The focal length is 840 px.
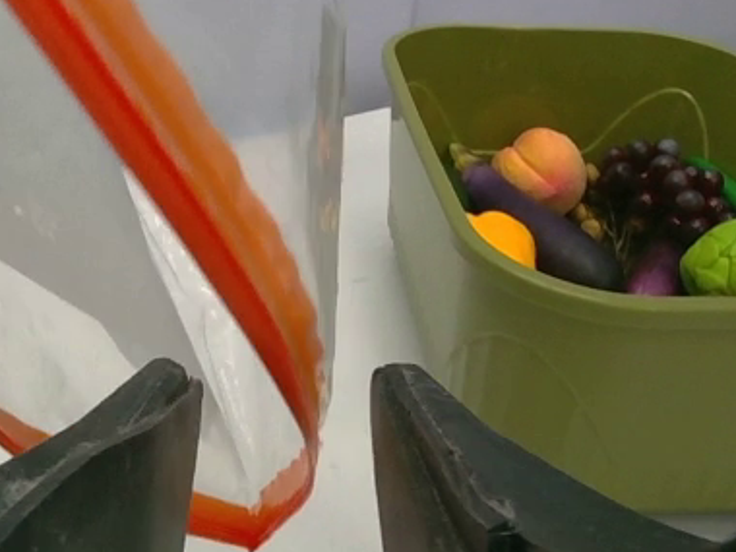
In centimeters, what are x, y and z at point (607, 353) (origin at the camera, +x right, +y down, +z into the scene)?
(10.4, 3.4, 37.7)

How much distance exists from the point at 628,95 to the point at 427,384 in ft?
1.93

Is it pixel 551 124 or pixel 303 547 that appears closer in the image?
pixel 303 547

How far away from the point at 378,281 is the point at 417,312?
7.2 centimetres

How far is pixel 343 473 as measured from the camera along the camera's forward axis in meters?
0.48

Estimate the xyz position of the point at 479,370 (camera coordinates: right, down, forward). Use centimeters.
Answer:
(5.5, 4.8, 42.7)

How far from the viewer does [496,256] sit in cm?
38.1

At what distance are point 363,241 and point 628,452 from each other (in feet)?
1.09

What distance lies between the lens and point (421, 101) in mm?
669

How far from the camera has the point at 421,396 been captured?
12.6 centimetres

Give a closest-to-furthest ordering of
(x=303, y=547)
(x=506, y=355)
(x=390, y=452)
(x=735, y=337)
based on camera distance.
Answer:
(x=390, y=452)
(x=735, y=337)
(x=506, y=355)
(x=303, y=547)

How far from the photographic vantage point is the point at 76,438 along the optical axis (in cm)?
10.6

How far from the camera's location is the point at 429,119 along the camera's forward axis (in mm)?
679

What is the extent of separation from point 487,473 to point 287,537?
1.212ft

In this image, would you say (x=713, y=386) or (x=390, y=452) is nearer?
(x=390, y=452)

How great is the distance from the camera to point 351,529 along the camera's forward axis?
44.9 centimetres

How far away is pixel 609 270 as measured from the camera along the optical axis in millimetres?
566

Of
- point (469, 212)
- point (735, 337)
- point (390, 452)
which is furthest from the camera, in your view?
point (469, 212)

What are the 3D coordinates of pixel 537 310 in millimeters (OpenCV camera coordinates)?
(73, 15, 375)

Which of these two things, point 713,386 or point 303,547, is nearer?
point 713,386

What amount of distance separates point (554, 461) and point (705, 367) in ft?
0.29

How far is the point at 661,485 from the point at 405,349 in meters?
0.20

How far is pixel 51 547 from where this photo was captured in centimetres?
6.9
